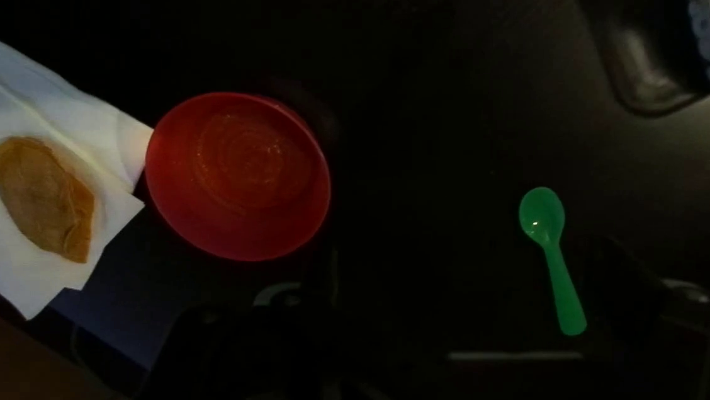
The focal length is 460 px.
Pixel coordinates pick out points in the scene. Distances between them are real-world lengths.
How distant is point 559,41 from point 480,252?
167mm

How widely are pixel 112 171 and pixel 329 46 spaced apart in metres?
0.186

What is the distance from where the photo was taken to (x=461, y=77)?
31.0 cm

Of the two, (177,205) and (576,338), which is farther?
(576,338)

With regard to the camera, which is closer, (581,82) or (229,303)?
(581,82)

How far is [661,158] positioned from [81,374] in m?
1.014

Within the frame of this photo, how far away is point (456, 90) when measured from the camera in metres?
0.314

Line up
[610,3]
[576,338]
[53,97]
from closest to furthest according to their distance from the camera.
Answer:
[610,3] → [53,97] → [576,338]

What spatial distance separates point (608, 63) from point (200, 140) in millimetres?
284

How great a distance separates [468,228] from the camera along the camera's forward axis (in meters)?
0.360

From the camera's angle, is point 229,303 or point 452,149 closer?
point 452,149

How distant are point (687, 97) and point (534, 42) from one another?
11.5cm

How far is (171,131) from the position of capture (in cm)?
30.4

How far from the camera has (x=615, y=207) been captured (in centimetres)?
34.5

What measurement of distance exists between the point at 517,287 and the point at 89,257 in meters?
0.353

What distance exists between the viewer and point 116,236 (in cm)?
38.2

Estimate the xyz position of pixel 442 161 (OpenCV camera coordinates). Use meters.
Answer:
(0.064, -0.028, 0.338)

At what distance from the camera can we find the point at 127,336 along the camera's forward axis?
43.0 cm

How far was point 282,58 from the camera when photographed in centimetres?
31.2

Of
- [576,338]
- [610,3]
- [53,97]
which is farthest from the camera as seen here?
[576,338]

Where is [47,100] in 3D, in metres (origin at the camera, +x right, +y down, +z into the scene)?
(-0.213, -0.069, 0.330)

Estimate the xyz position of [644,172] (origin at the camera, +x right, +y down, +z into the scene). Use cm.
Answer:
(21.3, -2.0, 33.2)

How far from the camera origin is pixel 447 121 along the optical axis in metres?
0.324
